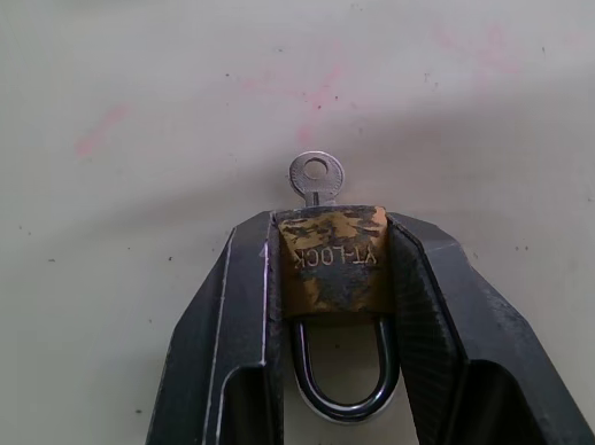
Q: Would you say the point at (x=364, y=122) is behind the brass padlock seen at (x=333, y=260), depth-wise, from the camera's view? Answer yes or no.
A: yes
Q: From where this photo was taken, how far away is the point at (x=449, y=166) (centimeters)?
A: 11.3 centimeters
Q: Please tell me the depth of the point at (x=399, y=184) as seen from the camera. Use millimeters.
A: 112 millimeters
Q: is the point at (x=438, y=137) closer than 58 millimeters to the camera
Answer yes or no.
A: no
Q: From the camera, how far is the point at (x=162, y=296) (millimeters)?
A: 103 millimeters
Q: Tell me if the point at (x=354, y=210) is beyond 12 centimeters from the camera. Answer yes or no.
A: no
